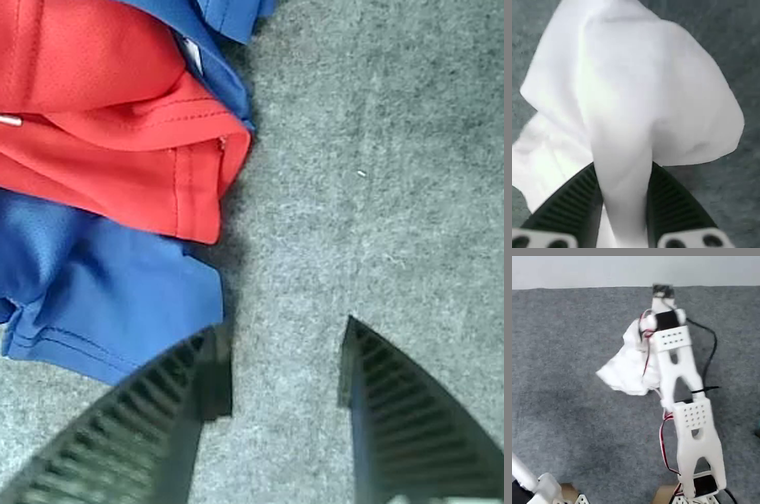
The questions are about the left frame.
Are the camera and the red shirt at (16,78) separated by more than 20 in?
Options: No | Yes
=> No
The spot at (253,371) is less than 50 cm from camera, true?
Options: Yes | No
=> Yes
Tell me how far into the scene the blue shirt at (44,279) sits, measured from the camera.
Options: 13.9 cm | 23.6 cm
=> 23.6 cm
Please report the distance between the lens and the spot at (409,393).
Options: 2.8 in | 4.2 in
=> 4.2 in
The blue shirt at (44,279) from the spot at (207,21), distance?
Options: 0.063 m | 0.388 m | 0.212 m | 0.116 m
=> 0.116 m
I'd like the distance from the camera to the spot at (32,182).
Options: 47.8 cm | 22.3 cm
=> 22.3 cm
